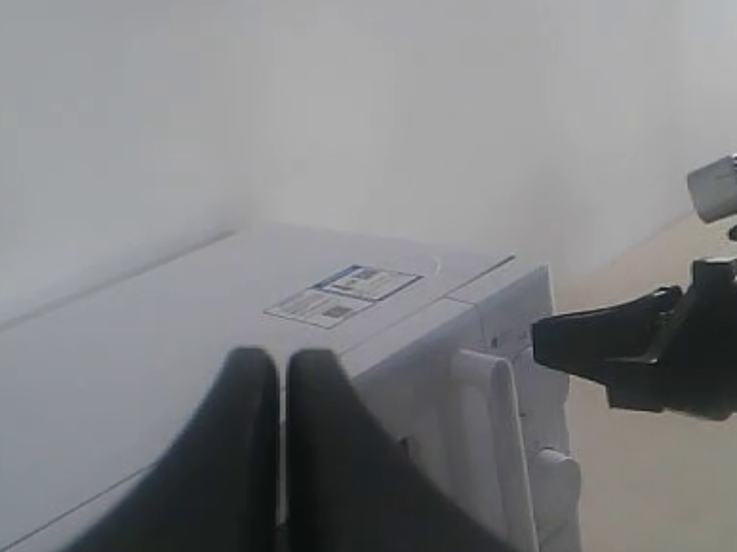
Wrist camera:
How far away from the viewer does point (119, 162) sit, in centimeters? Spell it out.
seventy-two centimetres

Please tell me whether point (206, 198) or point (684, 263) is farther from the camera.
point (684, 263)

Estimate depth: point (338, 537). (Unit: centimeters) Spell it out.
seven centimetres

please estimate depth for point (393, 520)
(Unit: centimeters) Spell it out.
eight centimetres

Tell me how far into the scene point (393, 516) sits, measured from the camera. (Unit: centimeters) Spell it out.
eight centimetres

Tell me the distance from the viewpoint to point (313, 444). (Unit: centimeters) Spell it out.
nine centimetres

